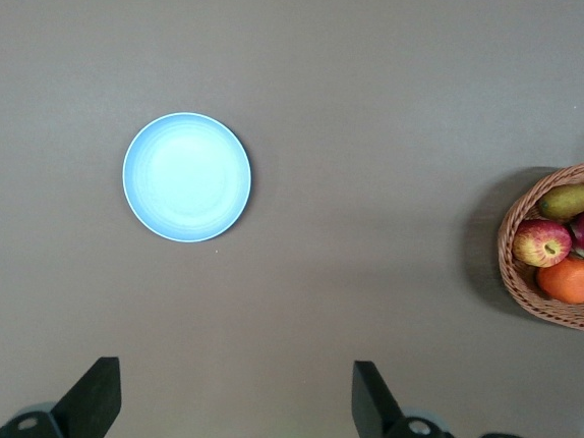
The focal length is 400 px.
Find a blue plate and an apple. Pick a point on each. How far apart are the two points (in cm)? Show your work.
Blue plate: pixel (186, 178), depth: about 63.0 cm
Apple: pixel (540, 243), depth: about 57.0 cm
Offset in the image plane: about 53.6 cm
Depth offset = 63.0 - 57.0 = 6.0 cm
Total distance = sqrt(offset in the image plane^2 + depth offset^2) = sqrt(53.6^2 + 6.0^2) = 53.9 cm
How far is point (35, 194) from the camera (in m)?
0.641
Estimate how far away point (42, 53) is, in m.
0.602
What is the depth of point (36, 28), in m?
0.595
